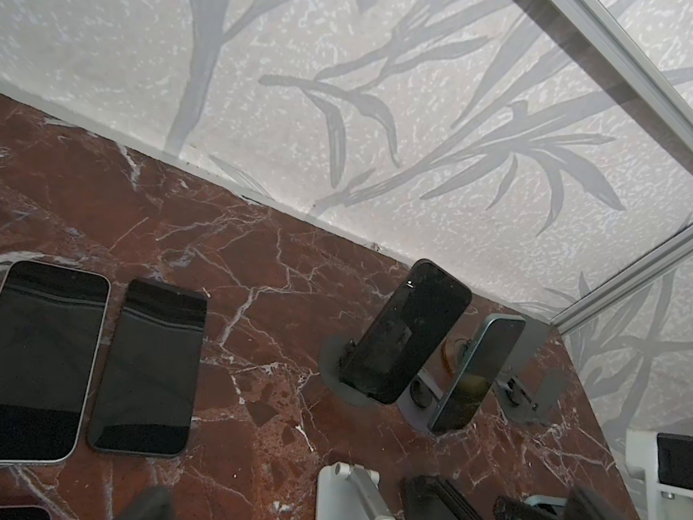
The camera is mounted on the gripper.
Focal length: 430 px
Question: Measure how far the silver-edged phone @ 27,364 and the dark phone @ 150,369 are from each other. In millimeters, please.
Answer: It's about 82 mm.

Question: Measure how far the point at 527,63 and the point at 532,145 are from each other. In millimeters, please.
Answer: It's about 120 mm.

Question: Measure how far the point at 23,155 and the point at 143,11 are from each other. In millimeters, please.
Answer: It's about 177 mm.

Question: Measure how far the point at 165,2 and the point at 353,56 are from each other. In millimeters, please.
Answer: It's about 198 mm.

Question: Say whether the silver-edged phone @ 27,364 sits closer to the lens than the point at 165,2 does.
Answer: Yes.

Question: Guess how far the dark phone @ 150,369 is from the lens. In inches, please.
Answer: The dark phone @ 150,369 sits about 14.6 in away.

